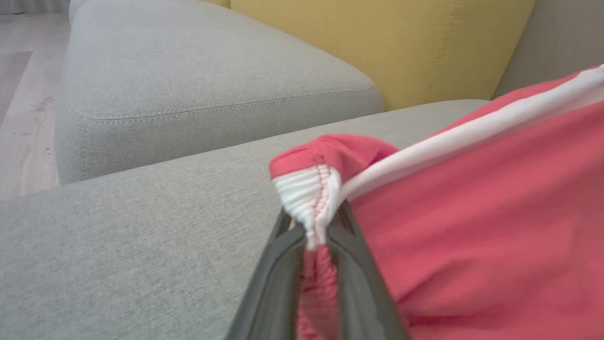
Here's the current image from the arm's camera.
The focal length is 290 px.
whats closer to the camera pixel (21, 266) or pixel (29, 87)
pixel (21, 266)

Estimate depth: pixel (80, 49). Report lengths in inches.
about 21.6 in

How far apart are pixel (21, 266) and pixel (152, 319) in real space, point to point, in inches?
about 3.1 in

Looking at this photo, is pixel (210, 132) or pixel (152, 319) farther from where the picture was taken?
pixel (210, 132)

